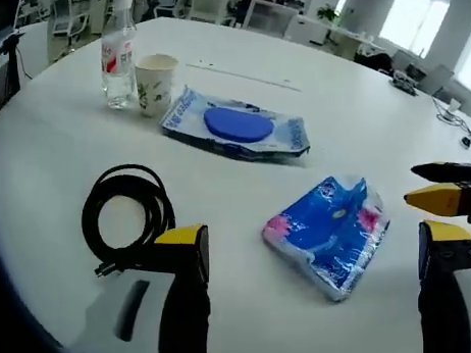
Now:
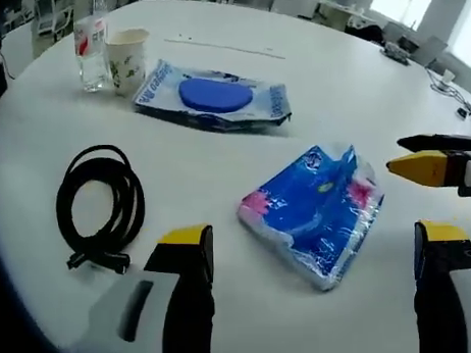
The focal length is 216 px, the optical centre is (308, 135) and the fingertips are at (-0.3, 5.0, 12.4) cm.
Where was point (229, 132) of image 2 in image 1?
[253, 160]
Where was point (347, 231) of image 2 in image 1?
[357, 251]
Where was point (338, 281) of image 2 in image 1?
[349, 293]
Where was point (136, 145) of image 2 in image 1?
[165, 167]
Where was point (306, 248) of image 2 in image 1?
[322, 265]
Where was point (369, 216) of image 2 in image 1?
[376, 239]
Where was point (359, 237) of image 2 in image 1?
[367, 257]
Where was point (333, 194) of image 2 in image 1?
[347, 220]
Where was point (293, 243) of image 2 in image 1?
[314, 259]
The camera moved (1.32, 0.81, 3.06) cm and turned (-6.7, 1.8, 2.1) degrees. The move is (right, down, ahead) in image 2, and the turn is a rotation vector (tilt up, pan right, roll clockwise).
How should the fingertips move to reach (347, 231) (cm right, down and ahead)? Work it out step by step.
In image 1: (357, 251)
Lens distortion: too large to triangulate
Depth by eye: about 18.8 cm
Right of the camera: about 3.7 cm
Down from the camera: about 9.0 cm
From the fingertips = (right, down, depth) - fingertips = (3.7, 9.0, 18.8) - (-0.3, 5.0, 12.4) = (4.0, 4.0, 6.4) cm
If I closed now, would that point be between the fingertips? no
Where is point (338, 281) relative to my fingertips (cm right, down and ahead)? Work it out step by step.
In image 1: (349, 293)
Lens distortion: too large to triangulate
Depth by eye: about 15.0 cm
Right of the camera: about 2.6 cm
Down from the camera: about 12.2 cm
From the fingertips = (right, down, depth) - fingertips = (2.6, 12.2, 15.0) - (-0.3, 5.0, 12.4) = (2.9, 7.2, 2.6) cm
If I closed now, would that point be between the fingertips? no
